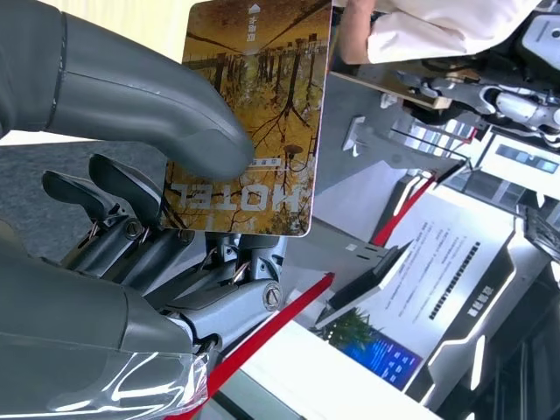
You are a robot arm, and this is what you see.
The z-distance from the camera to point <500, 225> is 5.87 meters.
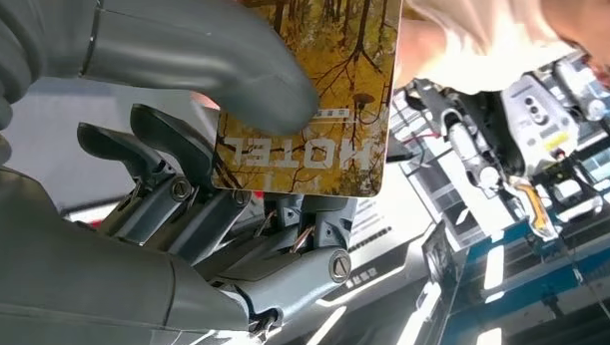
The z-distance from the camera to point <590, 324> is 2.90 meters.
